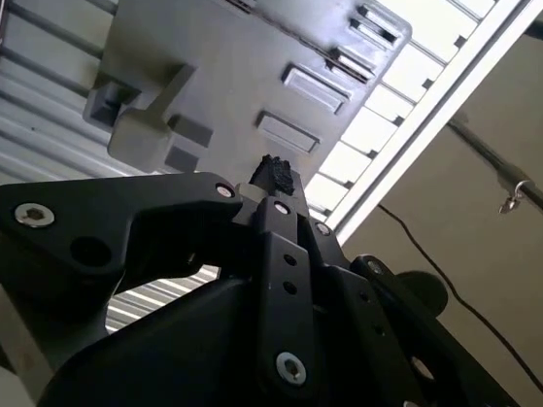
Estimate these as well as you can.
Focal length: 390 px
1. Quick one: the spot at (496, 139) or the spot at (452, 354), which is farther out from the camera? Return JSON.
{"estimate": "spot at (496, 139)"}
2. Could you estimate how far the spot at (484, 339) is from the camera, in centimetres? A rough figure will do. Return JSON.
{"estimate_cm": 178}
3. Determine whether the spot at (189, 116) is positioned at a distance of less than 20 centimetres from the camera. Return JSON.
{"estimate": false}
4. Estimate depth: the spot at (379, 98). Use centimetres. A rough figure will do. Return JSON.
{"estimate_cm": 34}
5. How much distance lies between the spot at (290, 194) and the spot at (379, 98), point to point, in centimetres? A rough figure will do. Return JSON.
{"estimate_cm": 24}
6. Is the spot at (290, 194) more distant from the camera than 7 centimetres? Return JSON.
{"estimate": true}
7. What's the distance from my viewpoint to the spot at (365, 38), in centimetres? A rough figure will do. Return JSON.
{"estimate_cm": 31}
